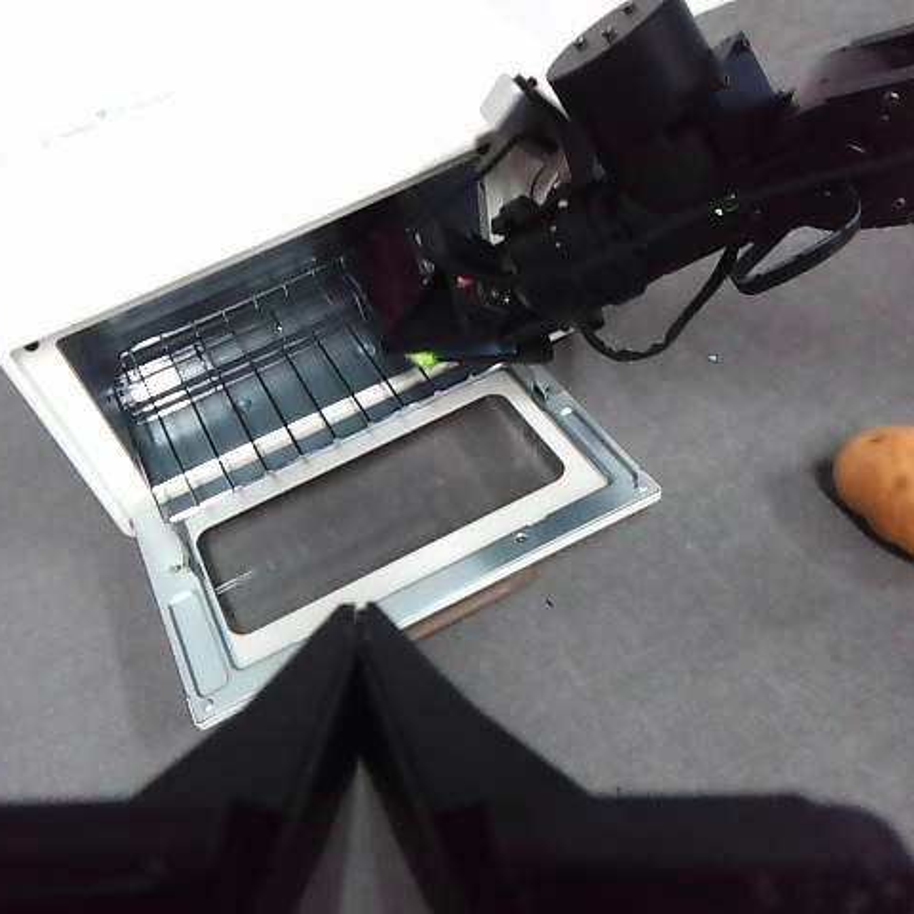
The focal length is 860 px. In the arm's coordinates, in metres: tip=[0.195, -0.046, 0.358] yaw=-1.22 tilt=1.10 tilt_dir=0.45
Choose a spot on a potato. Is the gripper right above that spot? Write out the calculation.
Potato: at (890, 467)
Spot straight below the gripper: below the picture
Error right in the picture ≈ 0.232 m
Error up in the picture ≈ 0.248 m
Picture right, in the arm's axes = (cos(yaw), sin(yaw)) = (cos(-1.22), sin(-1.22)) = (0.344, -0.939)
Picture up, in the arm's axes = (-sin(yaw), cos(yaw)) = (0.939, 0.344)
Move = error right × picture right + error up × picture up = 0.232 × (0.344, -0.939) + 0.248 × (0.939, 0.344) = (0.313, -0.133) m
Target = tip + move = (0.195, -0.046) + (0.313, -0.133) = (0.508, -0.179) m
Length of the move = √(0.313² + (-0.133)²) = 0.340 m
Lined up (within 0.02 m)? 0.340 ≥ 0.02, so no
